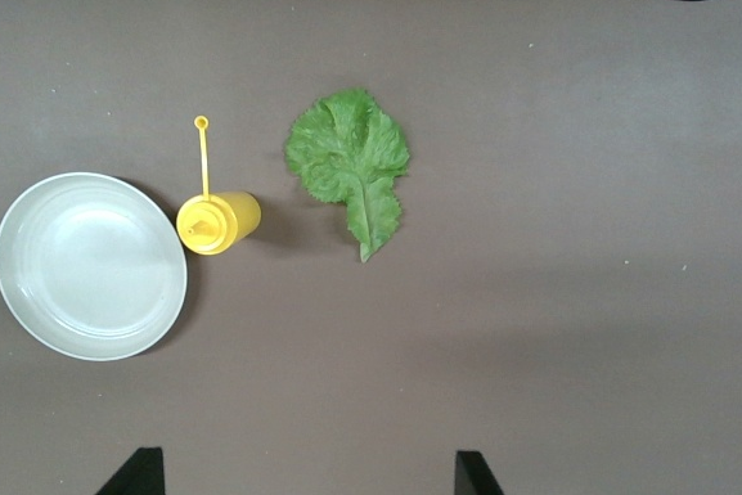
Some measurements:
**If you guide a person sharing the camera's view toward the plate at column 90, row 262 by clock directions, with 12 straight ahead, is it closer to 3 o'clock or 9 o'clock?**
9 o'clock

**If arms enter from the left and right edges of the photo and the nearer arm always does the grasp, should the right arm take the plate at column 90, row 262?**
No

